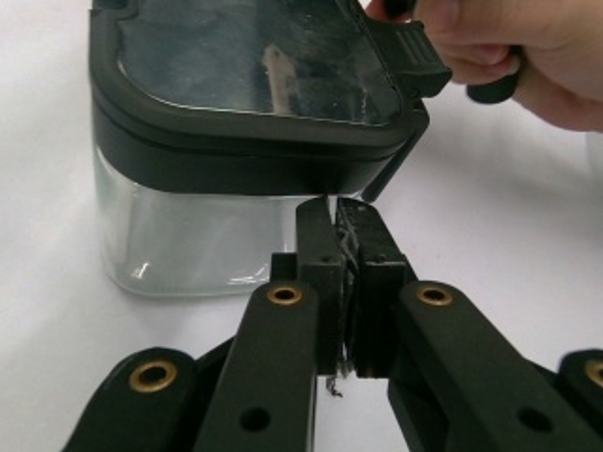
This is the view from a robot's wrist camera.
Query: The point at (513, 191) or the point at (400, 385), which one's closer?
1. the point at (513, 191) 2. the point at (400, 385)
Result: 2
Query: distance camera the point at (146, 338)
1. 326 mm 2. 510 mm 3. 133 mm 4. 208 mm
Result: 3
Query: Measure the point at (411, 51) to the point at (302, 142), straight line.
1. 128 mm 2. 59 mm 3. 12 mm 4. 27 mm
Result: 2
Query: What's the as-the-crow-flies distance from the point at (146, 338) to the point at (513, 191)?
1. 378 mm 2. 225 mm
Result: 2
